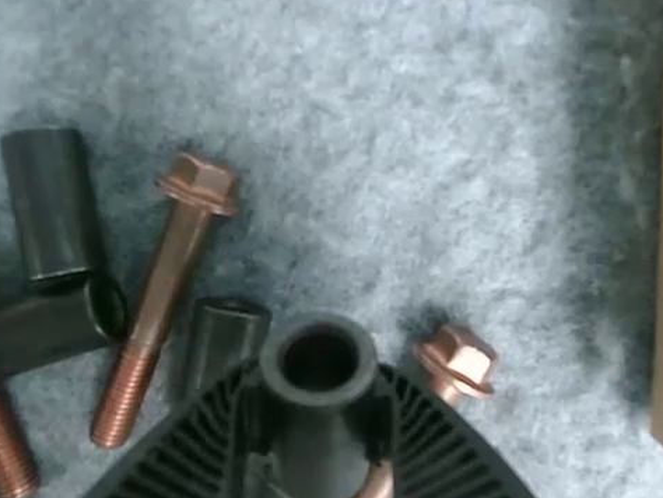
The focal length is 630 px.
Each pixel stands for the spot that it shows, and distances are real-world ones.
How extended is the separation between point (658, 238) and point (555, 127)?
0.111ft

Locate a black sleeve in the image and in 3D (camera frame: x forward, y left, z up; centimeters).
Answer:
(316, 358), at (11.6, 0.3, -2.0)

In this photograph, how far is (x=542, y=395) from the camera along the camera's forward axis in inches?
5.71

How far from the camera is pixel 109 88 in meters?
0.157

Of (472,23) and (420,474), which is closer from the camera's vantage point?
(420,474)

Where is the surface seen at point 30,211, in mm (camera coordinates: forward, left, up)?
(145, 68, 8)

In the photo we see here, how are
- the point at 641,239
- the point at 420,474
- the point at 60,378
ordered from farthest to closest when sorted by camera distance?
the point at 60,378, the point at 641,239, the point at 420,474

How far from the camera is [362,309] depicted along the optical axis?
150mm

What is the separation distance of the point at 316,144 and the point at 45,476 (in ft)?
0.353

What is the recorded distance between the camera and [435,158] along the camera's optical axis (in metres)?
0.147

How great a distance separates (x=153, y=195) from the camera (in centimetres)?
15.6

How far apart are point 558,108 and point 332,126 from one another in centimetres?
5.2

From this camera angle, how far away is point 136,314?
0.151 meters

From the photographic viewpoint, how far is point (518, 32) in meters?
0.144

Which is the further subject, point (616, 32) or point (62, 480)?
point (62, 480)

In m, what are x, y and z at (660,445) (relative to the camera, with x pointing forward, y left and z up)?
(0.142, -0.076, -0.045)

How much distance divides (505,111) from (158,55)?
3.30 inches

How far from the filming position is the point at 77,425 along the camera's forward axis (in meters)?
0.161
